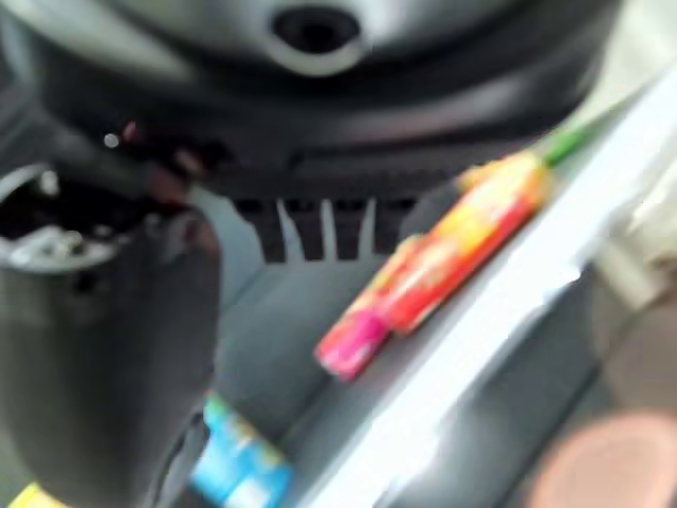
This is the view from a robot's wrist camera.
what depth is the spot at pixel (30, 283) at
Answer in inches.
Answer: About 2.5 in.
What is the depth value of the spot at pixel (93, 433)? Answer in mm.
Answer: Somewhere near 93 mm.
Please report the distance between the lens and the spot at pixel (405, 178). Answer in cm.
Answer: About 7.2 cm.
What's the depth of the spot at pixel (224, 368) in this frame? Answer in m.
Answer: The camera is 0.514 m from the spot at pixel (224, 368).
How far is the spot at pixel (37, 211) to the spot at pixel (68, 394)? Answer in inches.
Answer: It comes to 1.7 in.
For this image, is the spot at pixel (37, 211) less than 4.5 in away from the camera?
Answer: yes
